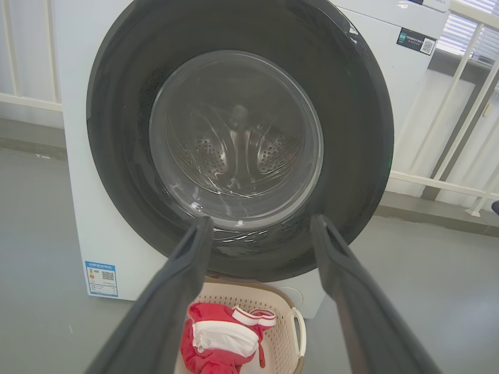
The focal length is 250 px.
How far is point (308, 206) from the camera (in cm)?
49.4
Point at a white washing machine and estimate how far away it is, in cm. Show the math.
Pixel: (230, 95)
Endpoints: (68, 158), (390, 158)
Size in the image = 390 − 68 = 322 px
True size ≈ 56.2 cm
Depth = focal length × true size ÷ size in the image = 250 × 56.2 ÷ 322 = 43.6 cm
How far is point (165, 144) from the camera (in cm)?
49.5
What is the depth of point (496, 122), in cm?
148.6
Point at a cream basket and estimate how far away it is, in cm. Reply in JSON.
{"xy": [253, 296], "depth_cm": 63.0}
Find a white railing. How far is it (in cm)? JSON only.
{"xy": [486, 194], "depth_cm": 166.6}
